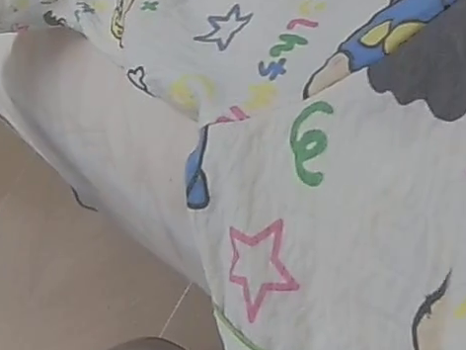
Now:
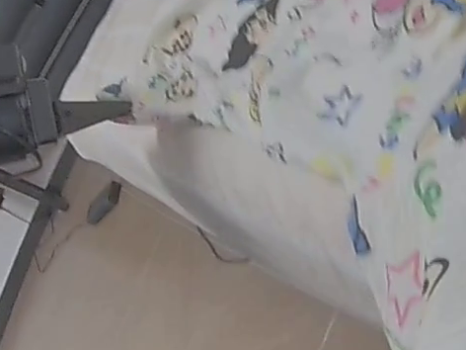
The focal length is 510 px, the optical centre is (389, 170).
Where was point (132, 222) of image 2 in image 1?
out of view
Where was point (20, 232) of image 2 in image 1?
out of view
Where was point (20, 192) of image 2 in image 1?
out of view
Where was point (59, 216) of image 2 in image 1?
out of view
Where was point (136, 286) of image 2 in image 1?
out of view
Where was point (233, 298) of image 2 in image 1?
[89, 249]
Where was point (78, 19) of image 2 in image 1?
out of view
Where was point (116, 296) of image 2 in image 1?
out of view
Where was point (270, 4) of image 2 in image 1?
out of view
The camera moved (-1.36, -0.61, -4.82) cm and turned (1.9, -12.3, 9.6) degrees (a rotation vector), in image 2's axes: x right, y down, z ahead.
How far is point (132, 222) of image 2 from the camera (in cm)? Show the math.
Same point in image 1: out of view, so can't triangulate
Depth by eye ≈ 162.0 cm
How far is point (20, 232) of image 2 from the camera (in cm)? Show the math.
Same point in image 1: out of view, so can't triangulate
Depth by eye ≈ 227.5 cm
